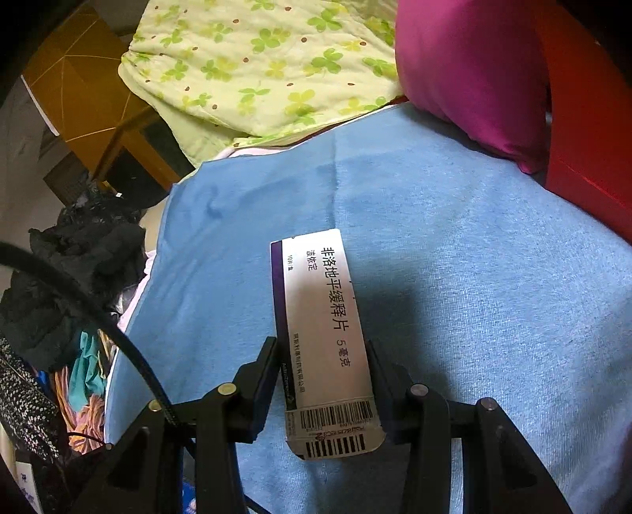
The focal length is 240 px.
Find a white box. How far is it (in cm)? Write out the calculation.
Pixel: (324, 335)
Opposite edges: (281, 356), (363, 337)
Apparent size = sqrt((363 - 281)**2 + (356 - 337)**2) = 84 px
Real size ~ 3.9 cm
Distance from the camera = focal length * real size / apparent size = 240 * 3.9 / 84 = 11.1 cm
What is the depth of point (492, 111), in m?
0.154
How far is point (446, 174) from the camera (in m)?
0.210
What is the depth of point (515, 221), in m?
0.144
